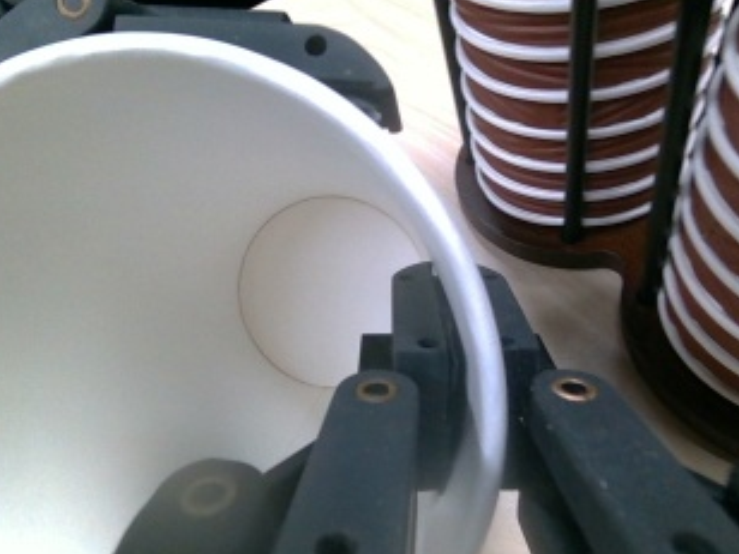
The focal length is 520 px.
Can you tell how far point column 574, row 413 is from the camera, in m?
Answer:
0.065 metres
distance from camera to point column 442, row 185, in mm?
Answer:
253 millimetres
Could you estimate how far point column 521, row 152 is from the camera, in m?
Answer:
0.183 metres
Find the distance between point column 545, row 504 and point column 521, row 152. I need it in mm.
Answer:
140 millimetres
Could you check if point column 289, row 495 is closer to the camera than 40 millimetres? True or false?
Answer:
false
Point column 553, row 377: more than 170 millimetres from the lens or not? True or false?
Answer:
false
